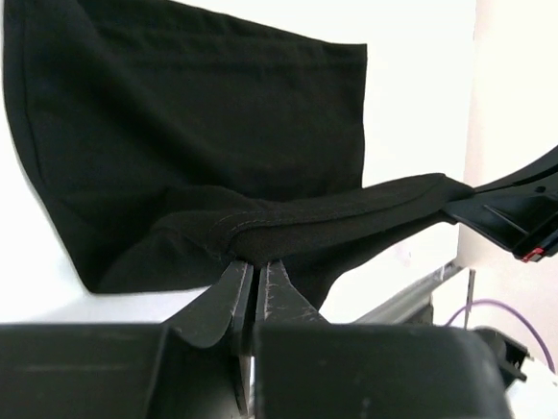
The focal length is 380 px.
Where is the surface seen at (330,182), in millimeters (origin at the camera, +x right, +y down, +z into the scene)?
(52, -27, 381)

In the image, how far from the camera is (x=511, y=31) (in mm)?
699

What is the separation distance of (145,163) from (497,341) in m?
0.491

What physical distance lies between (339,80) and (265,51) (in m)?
0.107

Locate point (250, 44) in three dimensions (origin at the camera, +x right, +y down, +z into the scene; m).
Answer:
(-0.022, -0.125, 0.288)

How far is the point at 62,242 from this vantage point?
20.4 cm

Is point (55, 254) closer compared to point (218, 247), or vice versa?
point (218, 247)

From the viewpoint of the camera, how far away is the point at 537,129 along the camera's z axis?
68.8 cm

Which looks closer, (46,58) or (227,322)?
(227,322)

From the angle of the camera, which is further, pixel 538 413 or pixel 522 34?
pixel 522 34

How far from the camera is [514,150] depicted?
2.349ft

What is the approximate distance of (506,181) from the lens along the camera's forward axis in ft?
1.149

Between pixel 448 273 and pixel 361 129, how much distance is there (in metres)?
0.429

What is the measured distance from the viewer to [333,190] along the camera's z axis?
1.272 ft

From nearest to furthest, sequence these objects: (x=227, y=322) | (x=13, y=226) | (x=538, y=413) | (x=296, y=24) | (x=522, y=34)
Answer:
(x=227, y=322)
(x=13, y=226)
(x=296, y=24)
(x=538, y=413)
(x=522, y=34)

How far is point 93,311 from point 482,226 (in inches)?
13.43

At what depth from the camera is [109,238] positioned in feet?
0.725

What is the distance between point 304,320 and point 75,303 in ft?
0.596

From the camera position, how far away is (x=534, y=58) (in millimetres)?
680

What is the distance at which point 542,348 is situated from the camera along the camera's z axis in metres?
0.717

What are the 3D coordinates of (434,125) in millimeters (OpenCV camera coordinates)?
(237, -128, 579)

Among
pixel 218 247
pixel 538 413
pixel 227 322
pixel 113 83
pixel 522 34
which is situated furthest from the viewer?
pixel 522 34

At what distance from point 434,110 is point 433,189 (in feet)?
0.966
